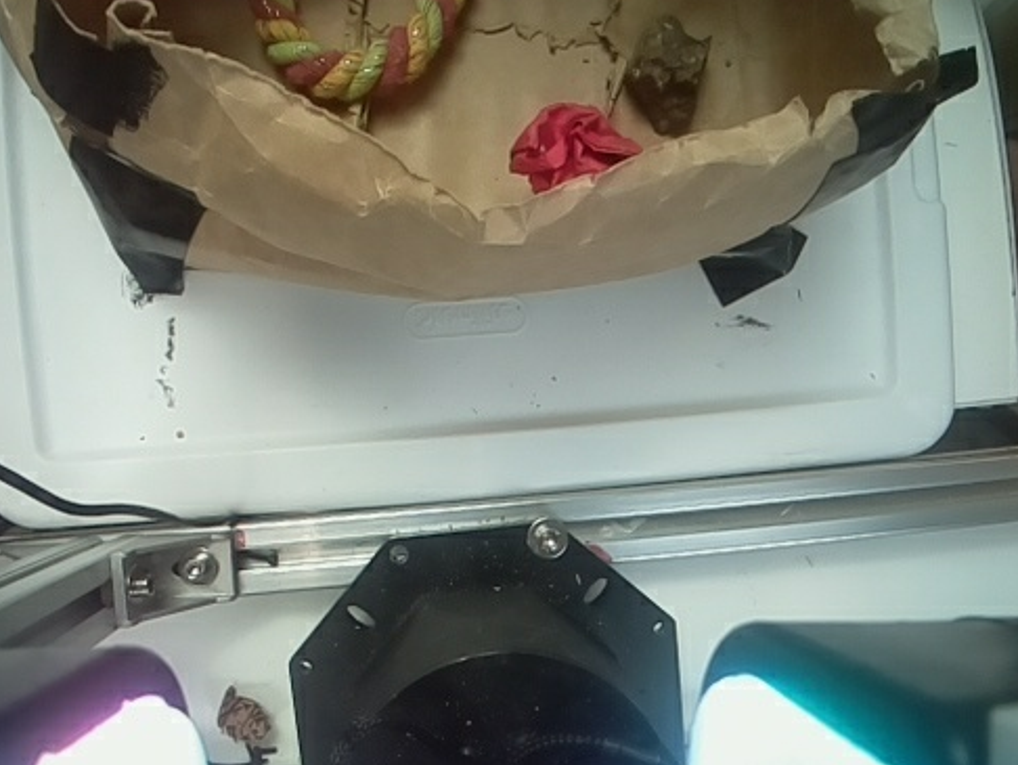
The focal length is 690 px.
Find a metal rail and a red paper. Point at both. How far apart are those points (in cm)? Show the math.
Metal rail: at (667, 522), depth ≈ 29.4 cm
Red paper: at (570, 147), depth ≈ 24.9 cm
Difference in the image plane ≈ 15.0 cm
Depth difference = 29.4 − 24.9 = 4.5 cm
Total distance = √(difference in the image plane² + depth difference²) = √(15.0² + 4.5²) = 15.7 cm
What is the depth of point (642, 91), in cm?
27.1
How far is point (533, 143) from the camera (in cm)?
25.1
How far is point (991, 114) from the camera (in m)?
0.287
